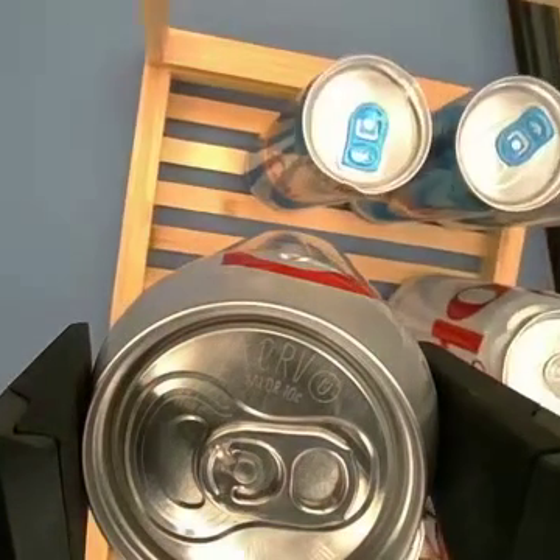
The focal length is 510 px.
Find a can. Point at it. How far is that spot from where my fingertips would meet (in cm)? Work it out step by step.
Where the fingertips would meet: pixel (271, 369), depth ≈ 10.9 cm
Can: pixel (262, 422), depth ≈ 7.7 cm
Ahead = object depth − fingertip depth = 7.7 − 10.9 = -3.2 cm
Right of the fingertips ≈ -0.4 cm
Down from the fingertips ≈ 0.3 cm
Straight-line distance = √(ahead² + right² + down²) = √((-3.2)² + (-0.4)² + 0.3²) = 3.2 cm
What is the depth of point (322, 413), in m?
0.077
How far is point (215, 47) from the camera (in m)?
0.258
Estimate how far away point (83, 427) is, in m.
0.065
